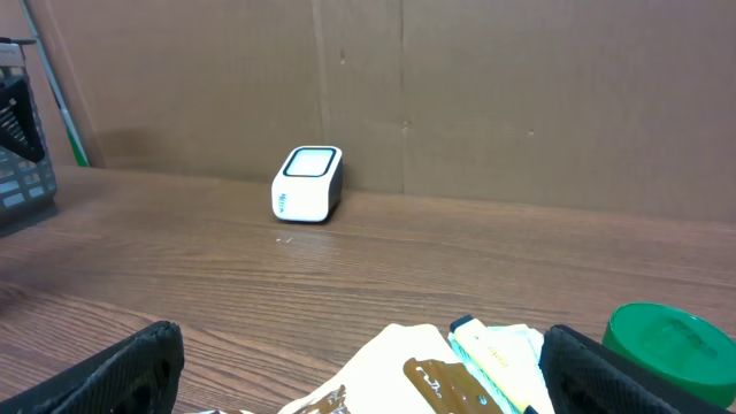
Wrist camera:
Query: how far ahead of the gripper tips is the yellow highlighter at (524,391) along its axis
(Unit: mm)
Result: 107
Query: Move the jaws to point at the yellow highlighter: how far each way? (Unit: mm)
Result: 109 to the right, 150 down
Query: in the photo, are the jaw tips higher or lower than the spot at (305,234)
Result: lower
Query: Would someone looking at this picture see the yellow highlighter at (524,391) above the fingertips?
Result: no
